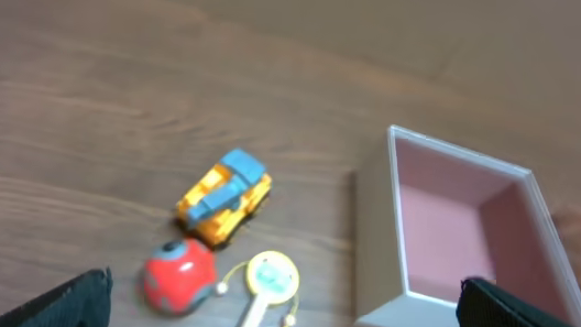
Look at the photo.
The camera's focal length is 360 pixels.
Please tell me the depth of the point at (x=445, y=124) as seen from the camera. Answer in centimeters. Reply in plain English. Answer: The z-distance from the camera to the point at (x=445, y=124) is 60.3 cm.
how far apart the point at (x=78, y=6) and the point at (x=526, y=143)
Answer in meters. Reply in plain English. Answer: The estimated distance from the point at (x=526, y=143) to the point at (x=78, y=6) is 0.767 m.
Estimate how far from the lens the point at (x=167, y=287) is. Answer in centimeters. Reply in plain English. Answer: In this image, the depth of the point at (x=167, y=287) is roughly 26.5 cm.
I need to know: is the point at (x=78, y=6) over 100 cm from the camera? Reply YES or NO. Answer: NO
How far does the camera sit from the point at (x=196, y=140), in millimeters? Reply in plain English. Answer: The camera is separated from the point at (x=196, y=140) by 419 mm.
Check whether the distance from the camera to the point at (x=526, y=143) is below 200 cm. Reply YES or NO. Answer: YES
